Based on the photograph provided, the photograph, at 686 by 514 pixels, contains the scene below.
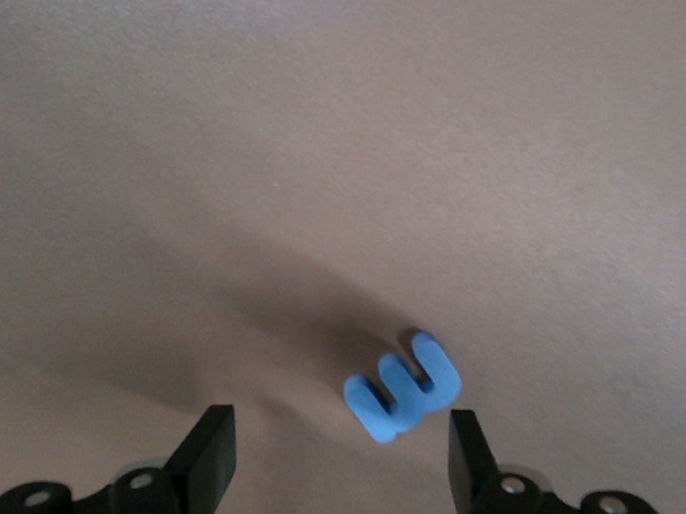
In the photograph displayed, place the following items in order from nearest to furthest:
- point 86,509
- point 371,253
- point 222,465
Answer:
point 86,509
point 222,465
point 371,253

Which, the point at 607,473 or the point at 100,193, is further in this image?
the point at 607,473

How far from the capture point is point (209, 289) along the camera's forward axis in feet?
0.556

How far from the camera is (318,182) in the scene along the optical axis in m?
0.162

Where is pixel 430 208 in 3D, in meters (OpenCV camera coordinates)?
(0.028, -0.016, 0.164)

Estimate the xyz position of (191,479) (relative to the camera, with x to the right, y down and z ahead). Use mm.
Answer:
(-36, 52, 123)

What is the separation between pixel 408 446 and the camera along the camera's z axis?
18.2 cm

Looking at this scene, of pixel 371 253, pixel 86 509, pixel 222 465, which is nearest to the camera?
pixel 86 509

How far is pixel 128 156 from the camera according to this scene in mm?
160

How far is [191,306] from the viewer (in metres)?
0.171

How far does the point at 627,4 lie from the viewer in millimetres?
151

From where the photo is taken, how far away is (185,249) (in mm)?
167

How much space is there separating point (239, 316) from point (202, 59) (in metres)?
0.081

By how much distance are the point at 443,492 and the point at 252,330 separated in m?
0.093

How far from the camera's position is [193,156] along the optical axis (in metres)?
0.160

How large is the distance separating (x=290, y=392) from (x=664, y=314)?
13.3 centimetres

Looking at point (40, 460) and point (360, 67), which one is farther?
point (40, 460)

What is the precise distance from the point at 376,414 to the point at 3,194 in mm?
137

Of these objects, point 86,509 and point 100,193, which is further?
point 100,193

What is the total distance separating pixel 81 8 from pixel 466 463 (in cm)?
16.5

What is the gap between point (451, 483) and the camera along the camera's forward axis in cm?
14.7

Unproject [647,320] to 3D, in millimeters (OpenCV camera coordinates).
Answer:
(107, 22, 172)

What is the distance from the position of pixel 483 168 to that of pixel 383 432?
0.094 m
